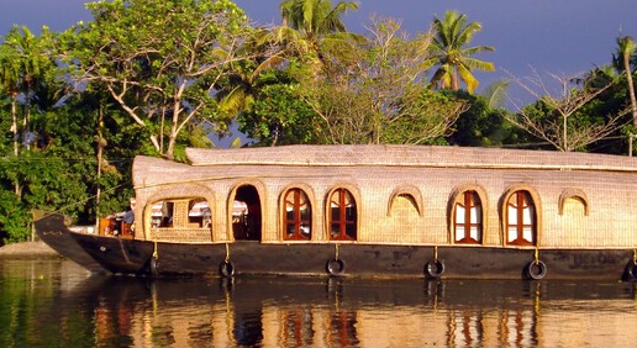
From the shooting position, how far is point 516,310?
1829 cm

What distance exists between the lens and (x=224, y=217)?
2236 cm

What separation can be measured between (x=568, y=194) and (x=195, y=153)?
301 inches

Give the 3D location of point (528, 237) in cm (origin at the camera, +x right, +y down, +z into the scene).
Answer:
(414, 125, 2213)

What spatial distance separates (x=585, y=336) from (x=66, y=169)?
2160 centimetres

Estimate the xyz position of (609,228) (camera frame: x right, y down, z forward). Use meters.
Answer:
(5.66, 1.07, 21.81)

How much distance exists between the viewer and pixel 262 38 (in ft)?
113

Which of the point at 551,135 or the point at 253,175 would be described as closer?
the point at 253,175

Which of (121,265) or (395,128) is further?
(395,128)

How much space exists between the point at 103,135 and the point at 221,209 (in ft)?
42.8

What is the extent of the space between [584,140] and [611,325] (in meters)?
18.8

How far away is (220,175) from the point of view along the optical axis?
888 inches

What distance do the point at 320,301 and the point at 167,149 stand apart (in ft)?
51.3

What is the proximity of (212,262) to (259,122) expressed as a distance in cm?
1295

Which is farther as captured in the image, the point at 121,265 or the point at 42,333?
the point at 121,265

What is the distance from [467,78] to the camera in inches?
1830

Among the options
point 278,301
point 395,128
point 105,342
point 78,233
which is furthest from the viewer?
point 395,128

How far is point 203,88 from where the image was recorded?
3403 cm

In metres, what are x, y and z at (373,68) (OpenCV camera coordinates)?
(1.60, -3.07, 32.79)

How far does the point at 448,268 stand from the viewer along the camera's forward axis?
870 inches

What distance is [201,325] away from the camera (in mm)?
16765

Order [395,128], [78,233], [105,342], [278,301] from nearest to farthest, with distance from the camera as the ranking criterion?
1. [105,342]
2. [278,301]
3. [78,233]
4. [395,128]

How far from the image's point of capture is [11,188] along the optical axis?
115 ft
